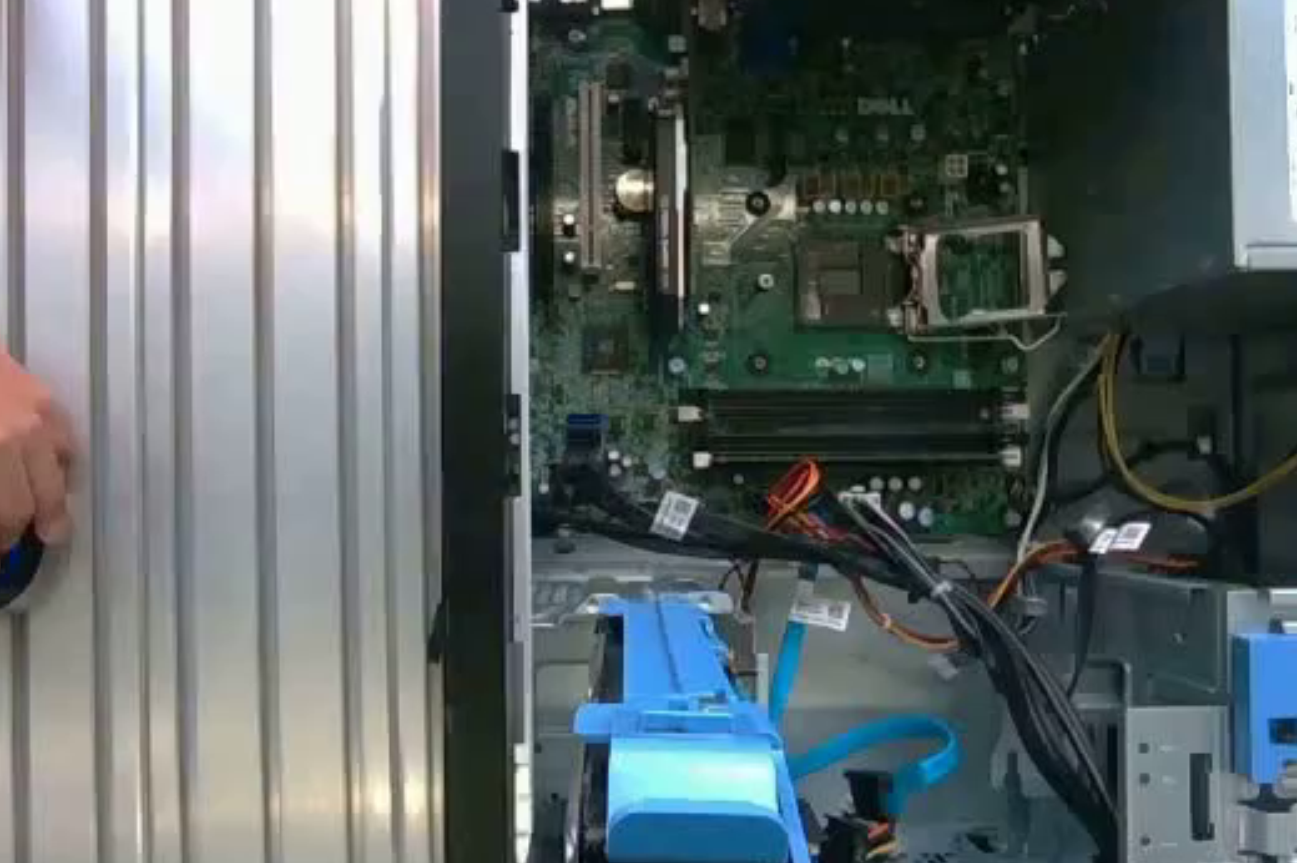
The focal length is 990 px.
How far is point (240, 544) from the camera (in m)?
0.473
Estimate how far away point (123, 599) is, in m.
0.472
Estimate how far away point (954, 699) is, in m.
0.476
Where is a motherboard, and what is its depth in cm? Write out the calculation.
Location: (784, 235)
Endpoints: (759, 496), (797, 51)
Size in pixels = sqrt((797 - 759)**2 + (496 - 51)**2) = 447 px
Physical size ~ 21.1 cm
Distance = focal length * physical size / size in pixels = 990 * 21.1 / 447 = 46.7 cm
